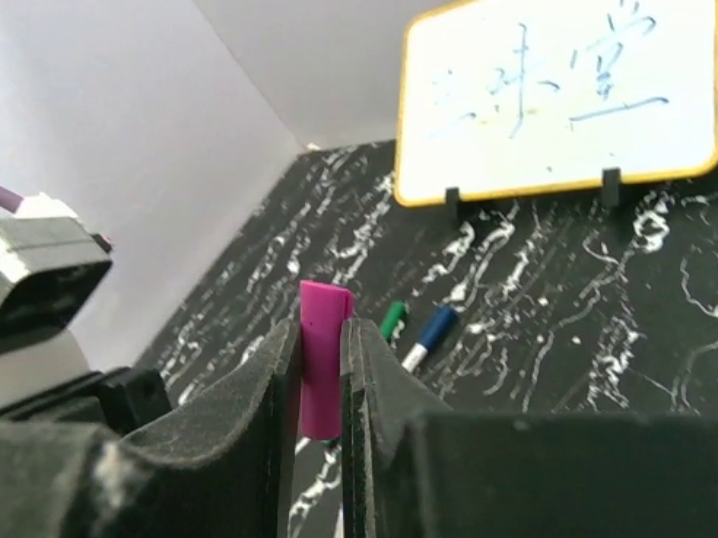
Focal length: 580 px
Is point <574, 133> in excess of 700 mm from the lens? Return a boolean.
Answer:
False
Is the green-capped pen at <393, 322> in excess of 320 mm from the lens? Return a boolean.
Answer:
True
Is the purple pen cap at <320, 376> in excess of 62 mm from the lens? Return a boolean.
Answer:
True
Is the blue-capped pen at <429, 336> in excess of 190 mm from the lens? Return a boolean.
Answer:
True
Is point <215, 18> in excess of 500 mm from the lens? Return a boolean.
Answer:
True
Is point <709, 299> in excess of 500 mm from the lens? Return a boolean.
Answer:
False
